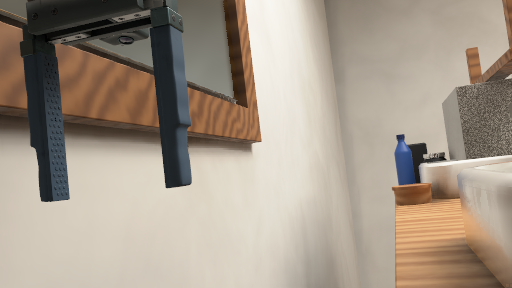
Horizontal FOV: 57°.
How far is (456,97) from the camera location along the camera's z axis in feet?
4.72

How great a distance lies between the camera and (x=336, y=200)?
9.082ft

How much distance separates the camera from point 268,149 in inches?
55.72

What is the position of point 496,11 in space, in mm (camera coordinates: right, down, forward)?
(1711, -942, 3362)

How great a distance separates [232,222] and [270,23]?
88.3cm

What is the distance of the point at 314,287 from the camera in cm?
180.6

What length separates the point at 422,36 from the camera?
3.50 meters

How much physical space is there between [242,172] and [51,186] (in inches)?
33.27

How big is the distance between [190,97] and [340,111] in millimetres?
2930

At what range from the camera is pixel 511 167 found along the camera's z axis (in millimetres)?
660

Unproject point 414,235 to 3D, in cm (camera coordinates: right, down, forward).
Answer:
(25.1, 14.5, 74.8)

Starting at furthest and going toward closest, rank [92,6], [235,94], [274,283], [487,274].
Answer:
[274,283] > [235,94] > [487,274] > [92,6]

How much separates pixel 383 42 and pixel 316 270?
223.2cm

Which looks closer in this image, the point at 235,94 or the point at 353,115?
the point at 235,94

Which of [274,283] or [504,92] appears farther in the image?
[504,92]

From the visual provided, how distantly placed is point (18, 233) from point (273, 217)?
0.96 meters

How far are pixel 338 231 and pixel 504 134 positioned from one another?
1.41 meters

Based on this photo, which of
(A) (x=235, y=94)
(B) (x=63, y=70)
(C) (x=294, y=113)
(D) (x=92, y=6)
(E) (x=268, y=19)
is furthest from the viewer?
(C) (x=294, y=113)

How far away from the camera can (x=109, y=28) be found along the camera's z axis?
324mm

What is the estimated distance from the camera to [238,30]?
3.854 feet

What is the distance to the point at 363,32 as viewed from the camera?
361.9 centimetres

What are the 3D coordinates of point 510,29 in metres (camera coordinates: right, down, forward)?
(0.648, -0.291, 1.203)

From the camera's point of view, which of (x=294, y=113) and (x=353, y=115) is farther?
(x=353, y=115)
